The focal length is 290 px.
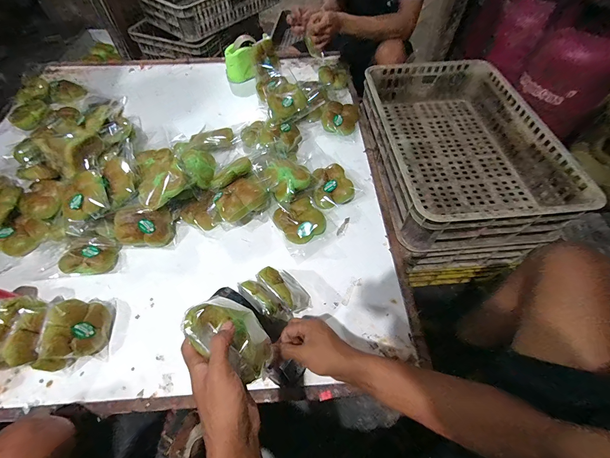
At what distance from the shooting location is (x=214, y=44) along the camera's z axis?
4.272 ft

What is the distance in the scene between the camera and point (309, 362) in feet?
1.448

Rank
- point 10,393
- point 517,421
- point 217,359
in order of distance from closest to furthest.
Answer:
point 217,359, point 517,421, point 10,393

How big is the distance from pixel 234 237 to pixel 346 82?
26.63 inches

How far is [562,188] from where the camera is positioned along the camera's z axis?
0.738 m

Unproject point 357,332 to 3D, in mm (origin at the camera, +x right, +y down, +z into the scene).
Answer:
(108, 212, 604)

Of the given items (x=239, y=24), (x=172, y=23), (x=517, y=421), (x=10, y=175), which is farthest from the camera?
(x=239, y=24)

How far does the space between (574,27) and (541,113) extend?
0.998 feet

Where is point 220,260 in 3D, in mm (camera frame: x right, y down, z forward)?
(-202, 75, 689)

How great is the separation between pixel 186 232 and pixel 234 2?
1181mm

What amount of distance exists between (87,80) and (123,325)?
949 mm

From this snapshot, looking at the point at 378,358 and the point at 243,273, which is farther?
the point at 243,273

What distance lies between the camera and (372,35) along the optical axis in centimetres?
93.5

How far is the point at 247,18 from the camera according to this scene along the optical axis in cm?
136.8

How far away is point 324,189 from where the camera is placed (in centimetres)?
75.1

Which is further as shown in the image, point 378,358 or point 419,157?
point 419,157

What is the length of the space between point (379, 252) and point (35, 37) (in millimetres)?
2106

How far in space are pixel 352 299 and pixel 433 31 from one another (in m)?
1.560

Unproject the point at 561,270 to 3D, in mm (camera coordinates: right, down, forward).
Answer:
(419, 68, 481)

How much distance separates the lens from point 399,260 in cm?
68.9

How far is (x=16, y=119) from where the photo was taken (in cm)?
87.4

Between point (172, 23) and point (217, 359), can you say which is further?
point (172, 23)

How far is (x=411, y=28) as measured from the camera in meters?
0.897
